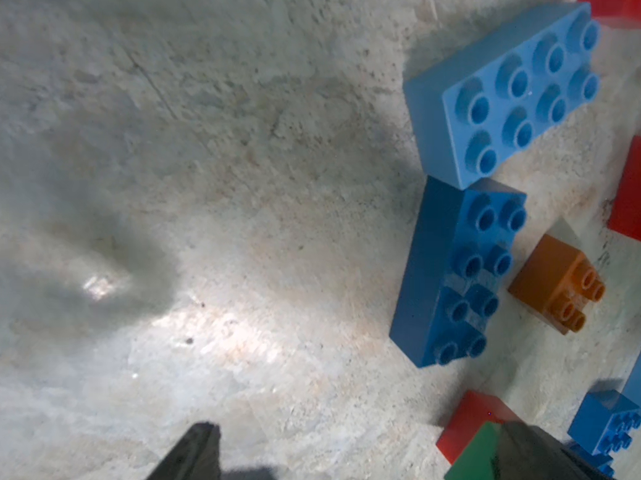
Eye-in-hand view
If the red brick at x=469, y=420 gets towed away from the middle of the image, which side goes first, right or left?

right

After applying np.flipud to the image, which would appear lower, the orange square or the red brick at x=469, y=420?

the orange square

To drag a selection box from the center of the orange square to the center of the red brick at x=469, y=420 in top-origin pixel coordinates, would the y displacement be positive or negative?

positive

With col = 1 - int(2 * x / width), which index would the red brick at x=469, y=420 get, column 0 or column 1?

column 0

